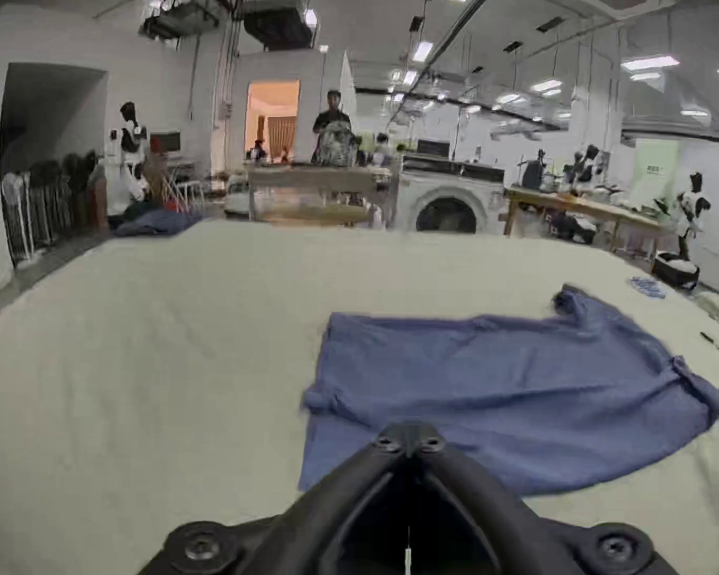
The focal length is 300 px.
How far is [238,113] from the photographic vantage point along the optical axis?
18.152 ft

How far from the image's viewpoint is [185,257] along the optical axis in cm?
67.8

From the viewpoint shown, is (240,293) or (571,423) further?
(240,293)

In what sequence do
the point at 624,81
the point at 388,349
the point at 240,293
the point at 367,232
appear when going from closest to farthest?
1. the point at 388,349
2. the point at 240,293
3. the point at 367,232
4. the point at 624,81

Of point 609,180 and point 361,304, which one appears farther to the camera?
point 609,180

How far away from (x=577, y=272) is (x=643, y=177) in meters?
5.346

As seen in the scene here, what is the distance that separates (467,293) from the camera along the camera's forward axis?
604 millimetres

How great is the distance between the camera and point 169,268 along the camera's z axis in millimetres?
611

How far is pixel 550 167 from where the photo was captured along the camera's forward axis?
5.815 meters

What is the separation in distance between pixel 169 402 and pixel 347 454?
212 millimetres

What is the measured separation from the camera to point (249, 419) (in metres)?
0.290

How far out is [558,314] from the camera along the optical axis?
0.527m

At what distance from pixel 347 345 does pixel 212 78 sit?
6.619 meters

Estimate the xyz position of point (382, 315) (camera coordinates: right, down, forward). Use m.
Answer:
(0.039, 0.047, 0.504)

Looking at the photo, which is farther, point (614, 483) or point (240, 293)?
point (240, 293)

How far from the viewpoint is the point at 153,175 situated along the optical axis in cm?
363.4

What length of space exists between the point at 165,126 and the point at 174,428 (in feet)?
20.772

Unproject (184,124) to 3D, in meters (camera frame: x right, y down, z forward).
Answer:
(-3.640, -3.234, 4.919)

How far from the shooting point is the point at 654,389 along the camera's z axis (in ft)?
0.937

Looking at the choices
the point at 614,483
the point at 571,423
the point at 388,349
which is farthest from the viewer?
the point at 388,349

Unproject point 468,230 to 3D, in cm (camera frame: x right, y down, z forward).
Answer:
(63.1, -33.6, 165.3)

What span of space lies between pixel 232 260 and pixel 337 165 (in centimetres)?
119.4

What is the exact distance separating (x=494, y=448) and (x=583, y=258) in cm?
102.5
